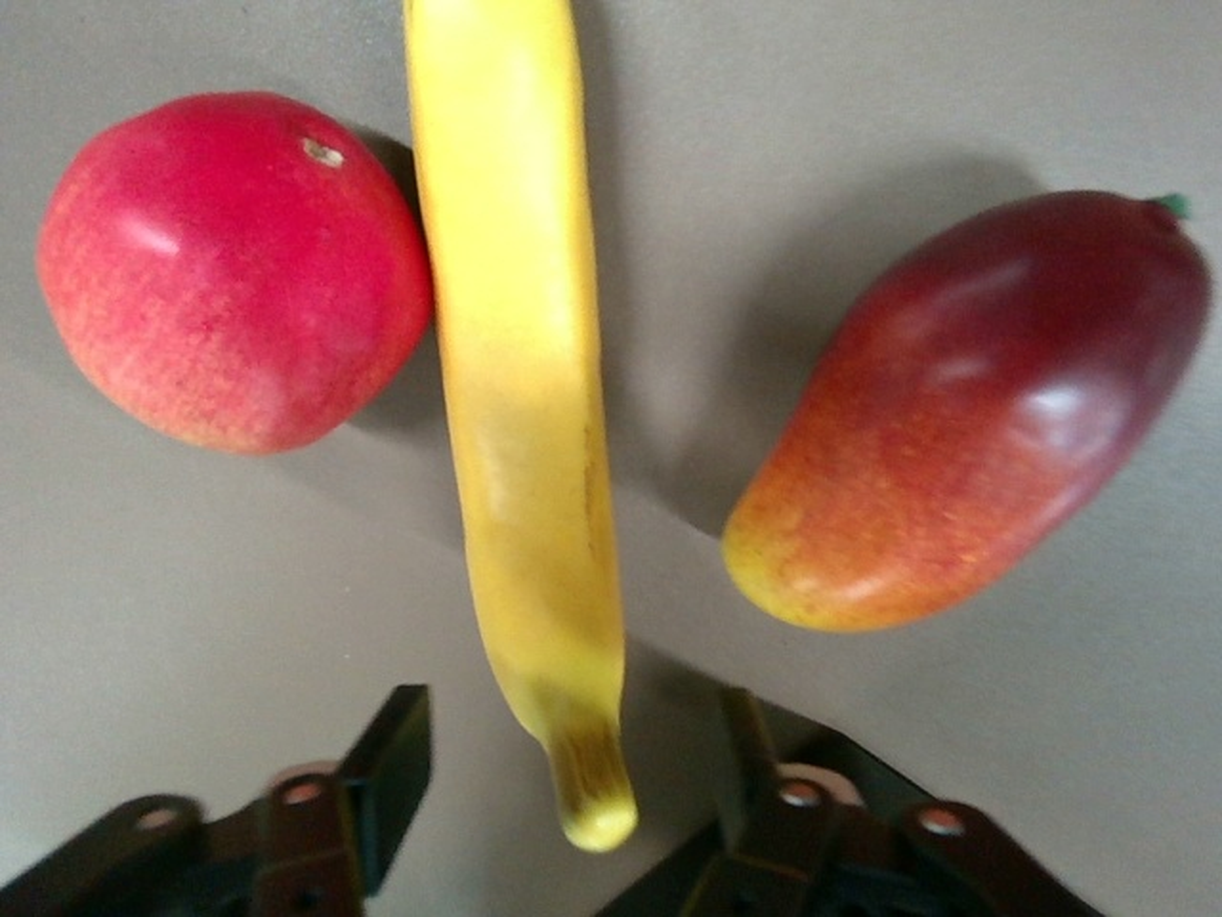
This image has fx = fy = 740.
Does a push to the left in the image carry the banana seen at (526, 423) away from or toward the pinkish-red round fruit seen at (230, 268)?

Toward.

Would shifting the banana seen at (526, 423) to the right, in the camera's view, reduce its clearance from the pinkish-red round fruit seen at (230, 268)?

No.

